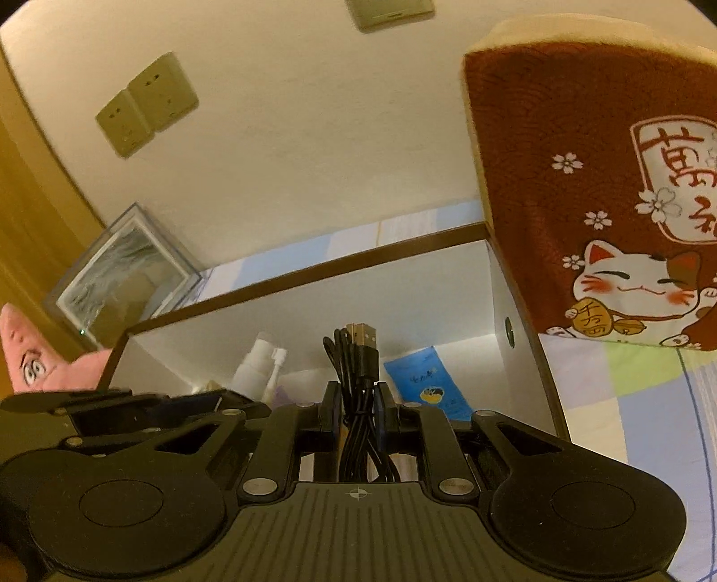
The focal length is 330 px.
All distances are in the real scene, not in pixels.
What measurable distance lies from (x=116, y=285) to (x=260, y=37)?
0.401m

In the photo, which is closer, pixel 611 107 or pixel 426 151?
pixel 611 107

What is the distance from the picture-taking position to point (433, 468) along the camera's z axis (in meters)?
0.063

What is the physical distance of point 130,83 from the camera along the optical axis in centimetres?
29.2

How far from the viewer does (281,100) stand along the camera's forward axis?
330mm

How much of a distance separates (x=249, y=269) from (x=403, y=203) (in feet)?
0.794

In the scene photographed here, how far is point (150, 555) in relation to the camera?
0.033 meters

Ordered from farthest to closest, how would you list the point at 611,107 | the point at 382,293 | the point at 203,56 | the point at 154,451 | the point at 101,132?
the point at 101,132 → the point at 203,56 → the point at 382,293 → the point at 611,107 → the point at 154,451

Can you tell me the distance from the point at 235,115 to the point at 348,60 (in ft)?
0.502

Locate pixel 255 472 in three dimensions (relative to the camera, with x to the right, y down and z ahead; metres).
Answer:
(-0.021, 0.033, 0.061)

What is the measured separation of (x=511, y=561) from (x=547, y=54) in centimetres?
18.3

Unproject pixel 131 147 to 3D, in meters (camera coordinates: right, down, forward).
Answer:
(-0.329, -0.236, 0.367)

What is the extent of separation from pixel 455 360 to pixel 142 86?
0.496 m

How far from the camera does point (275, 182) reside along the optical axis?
16.32 inches

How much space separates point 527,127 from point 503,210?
5.8cm

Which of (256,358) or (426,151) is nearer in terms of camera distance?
(256,358)

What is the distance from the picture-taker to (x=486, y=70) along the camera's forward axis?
12.5 cm

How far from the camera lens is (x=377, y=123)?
1.143 ft

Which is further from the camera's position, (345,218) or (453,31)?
(345,218)

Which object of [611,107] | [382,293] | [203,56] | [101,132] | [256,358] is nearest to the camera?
[611,107]

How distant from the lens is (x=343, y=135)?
36.2 cm

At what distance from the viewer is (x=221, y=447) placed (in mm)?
68

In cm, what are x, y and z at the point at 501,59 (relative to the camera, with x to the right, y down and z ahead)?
(7.0, -12.0, 11.7)
